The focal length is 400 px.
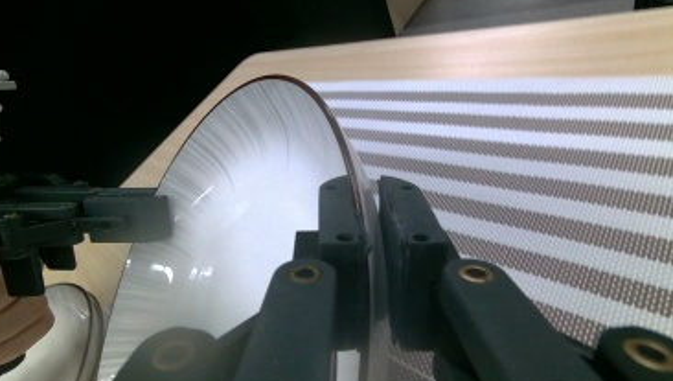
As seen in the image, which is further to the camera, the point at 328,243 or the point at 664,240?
the point at 664,240

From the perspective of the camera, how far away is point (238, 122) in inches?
7.10

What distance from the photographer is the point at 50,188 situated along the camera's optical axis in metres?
0.223

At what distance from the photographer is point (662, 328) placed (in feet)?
0.487

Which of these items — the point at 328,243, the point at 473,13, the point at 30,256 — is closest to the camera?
the point at 328,243

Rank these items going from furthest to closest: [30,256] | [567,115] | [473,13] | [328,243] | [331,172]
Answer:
[473,13] → [567,115] → [30,256] → [331,172] → [328,243]

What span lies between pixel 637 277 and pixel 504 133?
109 mm

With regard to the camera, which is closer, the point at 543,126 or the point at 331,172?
the point at 331,172

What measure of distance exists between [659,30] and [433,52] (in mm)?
151

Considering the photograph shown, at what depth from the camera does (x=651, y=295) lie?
15.6cm

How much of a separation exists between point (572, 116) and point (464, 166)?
66 millimetres

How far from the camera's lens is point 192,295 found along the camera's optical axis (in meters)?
0.192

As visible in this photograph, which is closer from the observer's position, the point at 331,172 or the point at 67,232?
the point at 331,172

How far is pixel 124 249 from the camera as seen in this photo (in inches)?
14.34

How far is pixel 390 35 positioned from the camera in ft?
4.385

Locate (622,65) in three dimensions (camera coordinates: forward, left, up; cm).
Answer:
(23.7, -17.0, 7.4)

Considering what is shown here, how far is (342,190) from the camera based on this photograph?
10.0 cm

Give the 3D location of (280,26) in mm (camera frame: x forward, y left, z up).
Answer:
(1485, 211, 616)

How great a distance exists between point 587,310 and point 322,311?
0.150 m

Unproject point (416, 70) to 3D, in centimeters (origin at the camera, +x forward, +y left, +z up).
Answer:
(33.4, -6.7, 10.0)

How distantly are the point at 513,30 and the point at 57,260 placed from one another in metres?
0.348

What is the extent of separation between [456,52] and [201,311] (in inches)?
10.69

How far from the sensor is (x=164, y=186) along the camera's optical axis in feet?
0.694
